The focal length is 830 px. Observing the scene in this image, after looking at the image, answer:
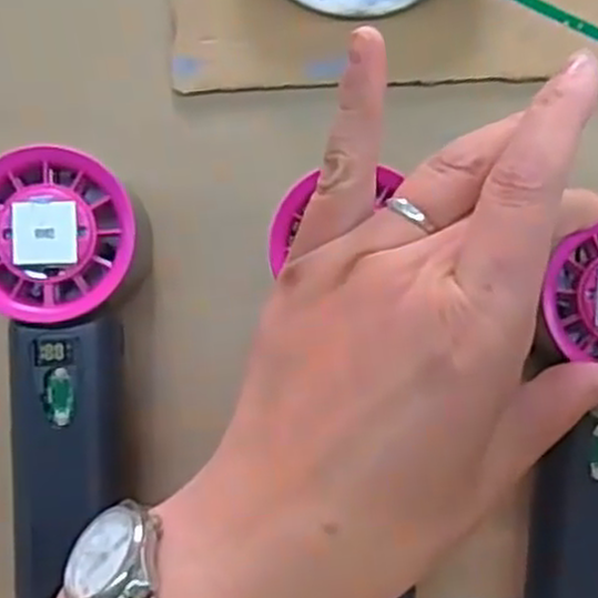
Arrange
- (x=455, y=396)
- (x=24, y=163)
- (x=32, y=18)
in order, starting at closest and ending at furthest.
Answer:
(x=455, y=396) < (x=24, y=163) < (x=32, y=18)

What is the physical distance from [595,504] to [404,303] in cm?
13.0

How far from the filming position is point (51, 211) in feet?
0.905

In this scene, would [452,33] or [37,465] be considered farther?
[452,33]

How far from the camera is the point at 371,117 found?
0.240 meters

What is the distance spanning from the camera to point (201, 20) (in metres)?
0.339

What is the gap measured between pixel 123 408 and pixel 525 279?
0.160 m

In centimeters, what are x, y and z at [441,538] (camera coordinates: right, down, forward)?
(3.7, 6.3, 22.0)

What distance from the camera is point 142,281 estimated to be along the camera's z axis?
1.062 feet

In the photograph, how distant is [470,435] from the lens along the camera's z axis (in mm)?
215

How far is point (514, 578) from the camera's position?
1.045ft

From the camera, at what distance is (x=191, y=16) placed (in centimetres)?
33.9

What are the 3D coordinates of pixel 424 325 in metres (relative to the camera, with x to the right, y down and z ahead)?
(0.032, 0.007, 0.211)

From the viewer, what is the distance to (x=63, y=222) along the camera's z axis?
27.6cm

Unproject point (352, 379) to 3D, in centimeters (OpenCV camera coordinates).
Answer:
(1.4, 2.1, 21.6)

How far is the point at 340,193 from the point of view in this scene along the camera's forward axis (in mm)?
241

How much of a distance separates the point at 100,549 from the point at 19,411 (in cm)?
7.8

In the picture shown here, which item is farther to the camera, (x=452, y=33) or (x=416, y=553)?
(x=452, y=33)

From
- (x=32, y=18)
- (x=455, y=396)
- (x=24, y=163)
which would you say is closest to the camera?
(x=455, y=396)

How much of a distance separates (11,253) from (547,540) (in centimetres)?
20.8

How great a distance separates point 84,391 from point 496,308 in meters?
0.150

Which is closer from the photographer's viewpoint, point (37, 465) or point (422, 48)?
point (37, 465)

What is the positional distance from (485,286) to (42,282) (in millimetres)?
148
